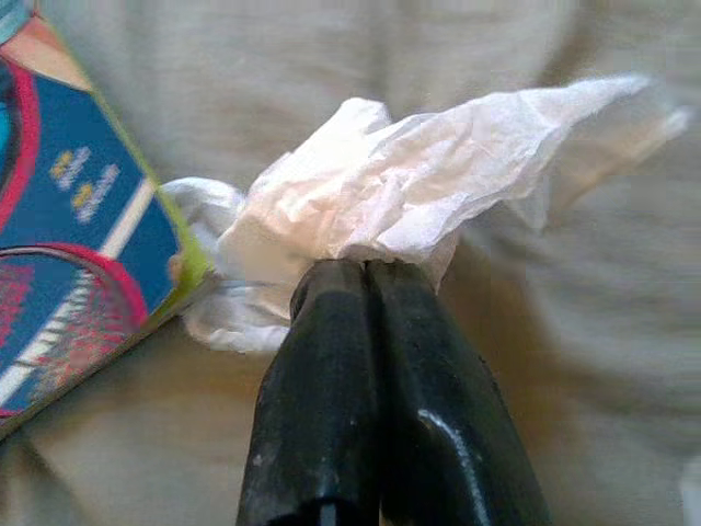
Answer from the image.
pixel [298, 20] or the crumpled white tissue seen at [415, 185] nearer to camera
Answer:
The closer one is the crumpled white tissue seen at [415, 185].
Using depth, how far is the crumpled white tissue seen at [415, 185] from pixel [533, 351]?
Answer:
It's about 5.7 cm.
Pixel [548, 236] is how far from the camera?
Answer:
I'd estimate 11.8 cm.
